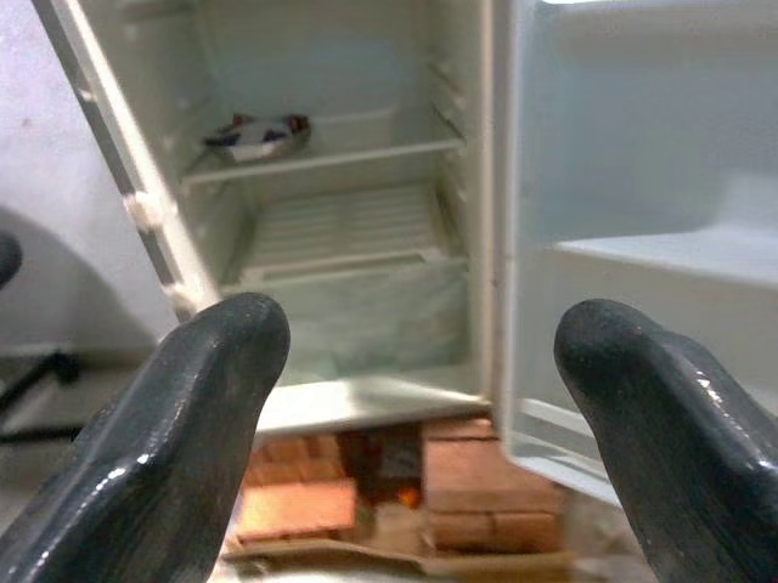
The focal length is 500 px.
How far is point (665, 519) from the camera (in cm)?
7.2
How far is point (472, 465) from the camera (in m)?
0.754
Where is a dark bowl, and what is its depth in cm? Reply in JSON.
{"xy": [258, 134], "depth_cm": 66.5}
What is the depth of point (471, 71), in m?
0.570
